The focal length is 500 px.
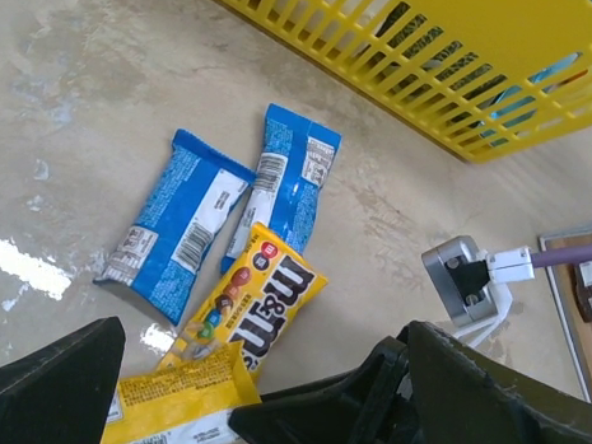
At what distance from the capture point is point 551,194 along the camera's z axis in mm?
534

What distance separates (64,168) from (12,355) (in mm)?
122

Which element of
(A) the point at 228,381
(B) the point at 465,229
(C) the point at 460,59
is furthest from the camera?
(B) the point at 465,229

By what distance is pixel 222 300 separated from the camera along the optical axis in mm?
325

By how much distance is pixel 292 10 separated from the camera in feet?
1.301

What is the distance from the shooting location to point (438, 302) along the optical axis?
0.425 metres

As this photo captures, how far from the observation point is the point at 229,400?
0.296 m

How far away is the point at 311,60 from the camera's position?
1.462ft

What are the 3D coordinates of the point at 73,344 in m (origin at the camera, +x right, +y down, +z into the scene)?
(-0.055, 0.030, 0.119)

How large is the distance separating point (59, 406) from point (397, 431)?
170mm

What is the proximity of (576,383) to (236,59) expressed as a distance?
433mm

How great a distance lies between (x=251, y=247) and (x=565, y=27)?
0.807 feet

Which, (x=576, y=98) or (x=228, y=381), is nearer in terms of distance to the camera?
(x=228, y=381)

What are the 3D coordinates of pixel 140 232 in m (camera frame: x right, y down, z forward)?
(-0.098, 0.007, 0.312)

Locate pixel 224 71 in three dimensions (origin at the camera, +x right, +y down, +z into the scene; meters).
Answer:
(-0.057, -0.119, 0.403)

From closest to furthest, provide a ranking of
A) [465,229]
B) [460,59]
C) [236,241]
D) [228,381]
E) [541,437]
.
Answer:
[541,437] → [228,381] → [236,241] → [460,59] → [465,229]

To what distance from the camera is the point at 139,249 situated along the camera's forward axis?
1.004 ft

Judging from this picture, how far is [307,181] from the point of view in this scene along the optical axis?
1.241 feet

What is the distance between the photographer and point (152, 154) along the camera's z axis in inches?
13.99

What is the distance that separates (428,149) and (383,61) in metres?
0.107

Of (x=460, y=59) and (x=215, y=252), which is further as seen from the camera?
(x=460, y=59)

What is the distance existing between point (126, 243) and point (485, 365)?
25.1 centimetres

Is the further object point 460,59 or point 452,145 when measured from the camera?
point 452,145
